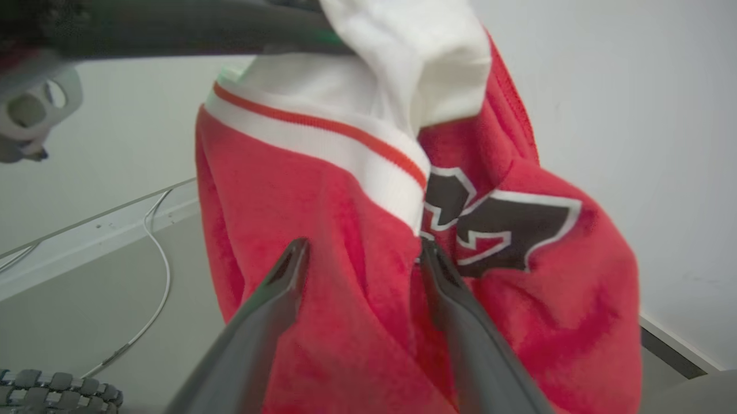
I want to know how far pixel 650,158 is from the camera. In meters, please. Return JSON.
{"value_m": 0.464}
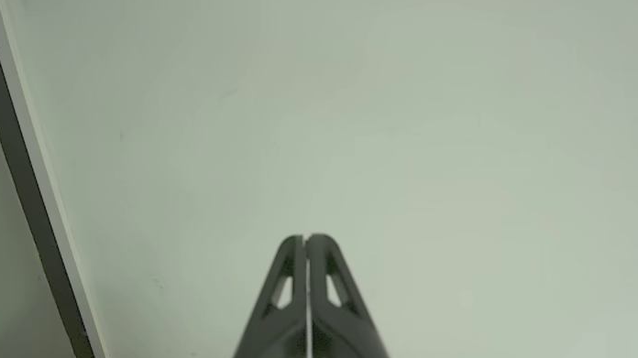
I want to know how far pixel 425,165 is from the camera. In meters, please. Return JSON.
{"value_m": 0.709}
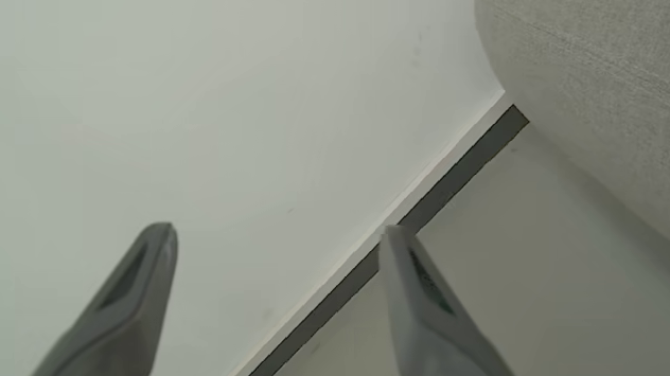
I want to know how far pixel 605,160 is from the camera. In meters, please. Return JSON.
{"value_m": 0.312}
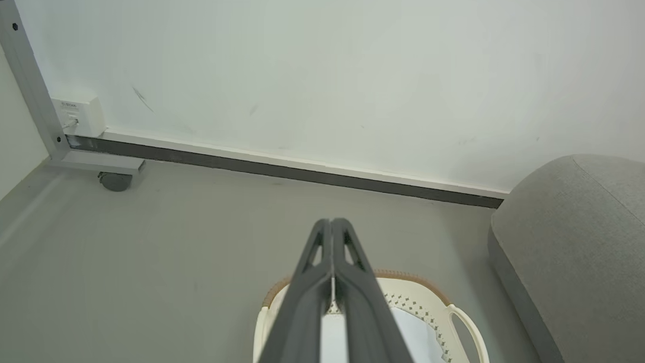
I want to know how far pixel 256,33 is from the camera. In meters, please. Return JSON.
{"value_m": 0.628}
